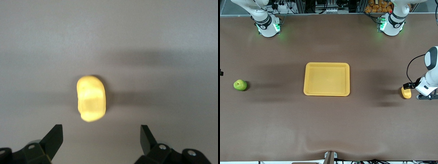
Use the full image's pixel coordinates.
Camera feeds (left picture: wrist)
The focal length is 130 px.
The potato at [91, 98] right of the gripper? Answer in JSON.
=> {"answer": false}
What is the up/down distance the TCP must travel in the tool frame to align with the potato at [91, 98], in cm? Answer in JSON. Positive means down.
=> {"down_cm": -2.8}
What is the forward (approach-axis) distance from the jaw tips to the potato at [91, 98], in cm? Answer in JSON.
=> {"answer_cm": 8.1}
